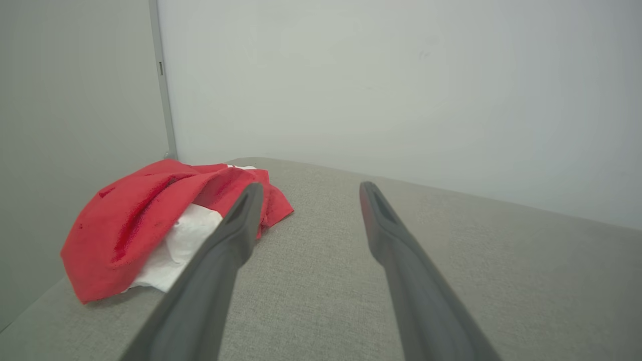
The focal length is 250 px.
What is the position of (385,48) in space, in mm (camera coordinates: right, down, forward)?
(156, -292, 567)

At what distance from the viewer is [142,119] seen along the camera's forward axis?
2.207ft

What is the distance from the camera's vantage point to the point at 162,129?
2.461 ft

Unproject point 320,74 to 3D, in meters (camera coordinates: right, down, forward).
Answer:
(0.004, -0.251, 0.624)

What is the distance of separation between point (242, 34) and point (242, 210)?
2.219 feet

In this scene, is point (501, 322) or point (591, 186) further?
point (591, 186)

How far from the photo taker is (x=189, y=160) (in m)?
0.828

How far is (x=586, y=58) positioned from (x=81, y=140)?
111.9 centimetres

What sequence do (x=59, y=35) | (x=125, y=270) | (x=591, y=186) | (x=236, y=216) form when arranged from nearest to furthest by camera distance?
(x=236, y=216) → (x=125, y=270) → (x=59, y=35) → (x=591, y=186)

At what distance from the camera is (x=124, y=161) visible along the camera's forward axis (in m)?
0.646

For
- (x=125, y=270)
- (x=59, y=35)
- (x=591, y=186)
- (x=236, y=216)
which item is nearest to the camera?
(x=236, y=216)

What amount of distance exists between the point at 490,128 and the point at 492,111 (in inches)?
1.57

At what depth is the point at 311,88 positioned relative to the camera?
0.643 m

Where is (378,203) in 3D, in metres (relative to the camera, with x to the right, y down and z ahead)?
(0.022, 0.011, 0.089)

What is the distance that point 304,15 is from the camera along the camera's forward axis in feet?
1.896

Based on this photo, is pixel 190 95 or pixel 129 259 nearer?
pixel 129 259

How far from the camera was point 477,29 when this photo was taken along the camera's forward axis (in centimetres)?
51.3

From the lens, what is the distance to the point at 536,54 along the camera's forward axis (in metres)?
0.503

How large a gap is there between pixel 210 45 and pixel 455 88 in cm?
63.8

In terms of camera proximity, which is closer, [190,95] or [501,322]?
[501,322]

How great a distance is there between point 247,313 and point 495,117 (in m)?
0.653

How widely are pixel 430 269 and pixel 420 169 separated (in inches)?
25.38

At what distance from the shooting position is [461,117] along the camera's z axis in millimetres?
587
